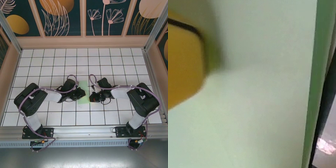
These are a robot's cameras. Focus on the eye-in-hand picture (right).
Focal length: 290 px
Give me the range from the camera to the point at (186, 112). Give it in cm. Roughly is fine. 12
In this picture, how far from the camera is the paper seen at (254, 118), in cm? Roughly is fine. 9
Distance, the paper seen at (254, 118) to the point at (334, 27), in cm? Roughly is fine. 4
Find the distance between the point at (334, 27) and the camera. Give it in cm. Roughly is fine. 7
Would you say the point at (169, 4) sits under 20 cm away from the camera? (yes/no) yes
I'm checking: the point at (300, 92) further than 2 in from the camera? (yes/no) yes
